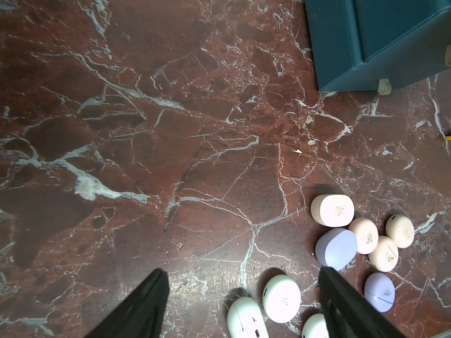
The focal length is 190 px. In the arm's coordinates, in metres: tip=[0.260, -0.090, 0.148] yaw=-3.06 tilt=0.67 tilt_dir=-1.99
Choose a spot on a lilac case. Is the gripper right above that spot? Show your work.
Lilac case: at (379, 290)
Going straight down, the gripper lands at: (201, 226)
Offset right in the picture ≈ 0.260 m
Offset up in the picture ≈ -0.100 m
Picture right, in the arm's axes = (cos(yaw), sin(yaw)) = (cos(-3.06), sin(-3.06)) = (-0.997, -0.082)
Picture up, in the arm's axes = (-sin(yaw), cos(yaw)) = (0.082, -0.997)
Move = offset right * picture right + offset up * picture up = 0.260 * (-0.997, -0.082) + (-0.100) * (0.082, -0.997) = (-0.267, 0.078) m
Target = tip + move = (0.260, -0.090) + (-0.267, 0.078) = (-0.007, -0.012) m
Distance to move = sqrt((-0.267)^2 + 0.078^2) = 0.278 m
Lined up (within 0.02 m)? 0.278 >= 0.02, so no
